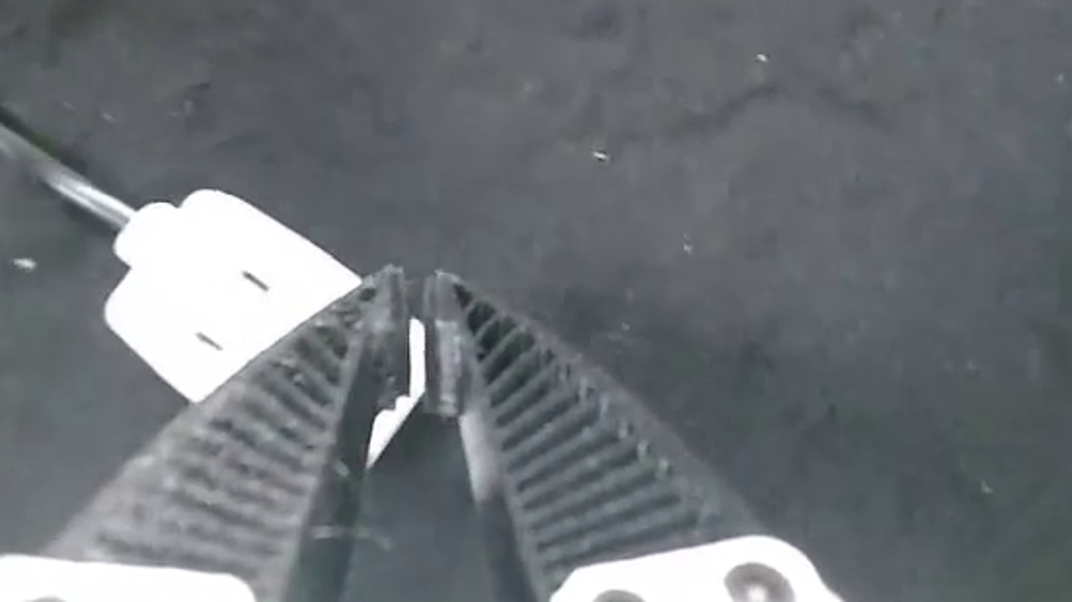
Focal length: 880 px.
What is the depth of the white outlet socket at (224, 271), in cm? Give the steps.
Real size: about 3.1 cm
Opposite edges: (141, 355), (274, 222)
Size in the image = sqrt((274 - 141)^2 + (355 - 222)^2) = 188 px
Distance from the camera = focal length * real size / size in the image = 880 * 3.1 / 188 = 14.5 cm
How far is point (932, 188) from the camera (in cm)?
16.0
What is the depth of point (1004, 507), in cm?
15.4
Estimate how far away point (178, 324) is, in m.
0.152
